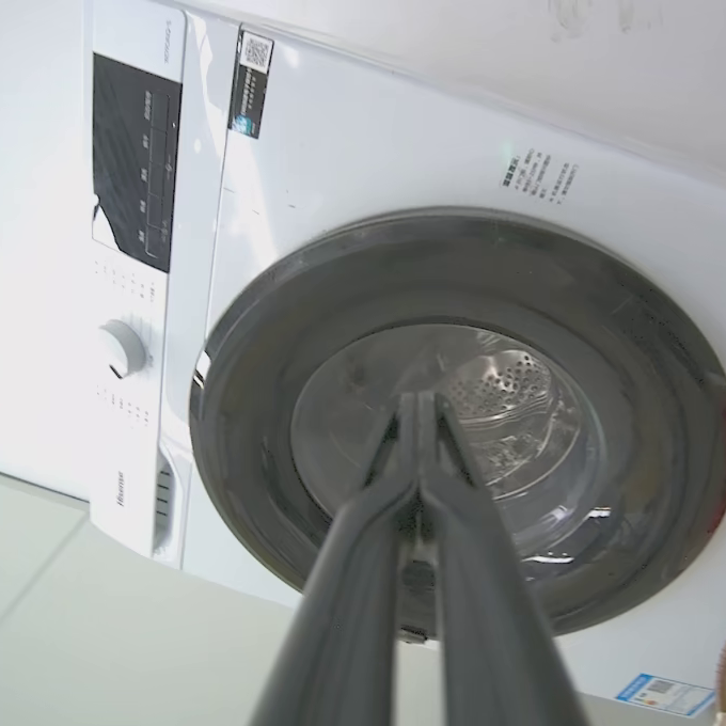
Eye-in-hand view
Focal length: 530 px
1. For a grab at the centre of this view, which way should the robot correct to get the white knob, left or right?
left
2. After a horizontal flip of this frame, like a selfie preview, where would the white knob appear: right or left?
right
